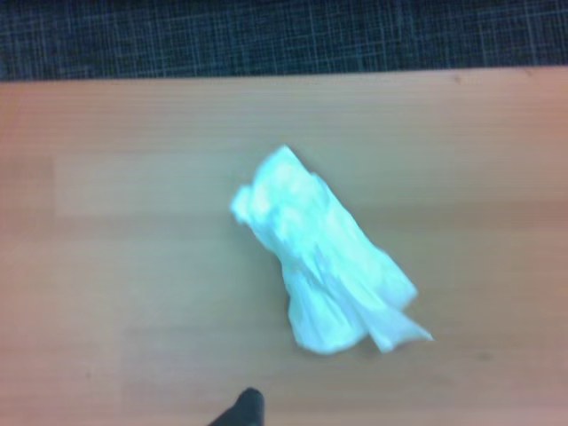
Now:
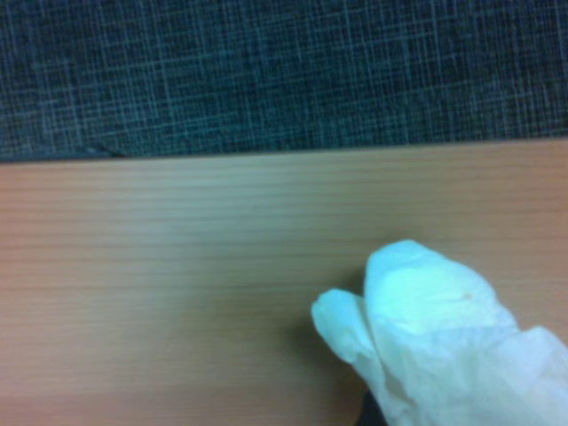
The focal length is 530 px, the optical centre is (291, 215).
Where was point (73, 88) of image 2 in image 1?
hidden
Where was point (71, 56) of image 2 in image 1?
[90, 64]
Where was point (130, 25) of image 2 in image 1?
[139, 40]
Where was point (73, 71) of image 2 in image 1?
[92, 76]
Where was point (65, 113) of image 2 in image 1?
hidden
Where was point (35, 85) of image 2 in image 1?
hidden
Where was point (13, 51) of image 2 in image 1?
[44, 59]
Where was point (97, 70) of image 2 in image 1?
[111, 76]
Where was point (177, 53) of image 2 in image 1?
[177, 64]
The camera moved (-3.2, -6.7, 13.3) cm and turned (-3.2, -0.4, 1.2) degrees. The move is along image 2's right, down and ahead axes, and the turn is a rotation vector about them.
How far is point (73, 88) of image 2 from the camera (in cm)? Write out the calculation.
In image 1: hidden, so can't triangulate
Depth ≈ 61.7 cm
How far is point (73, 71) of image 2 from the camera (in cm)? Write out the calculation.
In image 1: (92, 76)
Lens distortion: small
With the camera's turn undone = (92, 76) rotated by (3.2, 0.4, -1.2) degrees = (90, 49)
Disparity in y = 49 - 71 = -22 px
Pixels from centre = 49 - 215 = -166 px
Depth = (focal length * move down - pixels from centre * move ahead) / disparity = (530 * (-6.7) - (-166) * 13.3) / (-22) = (-3551 - (-2207.8)) / (-22) = -1343.2 / (-22) = 61.1 cm
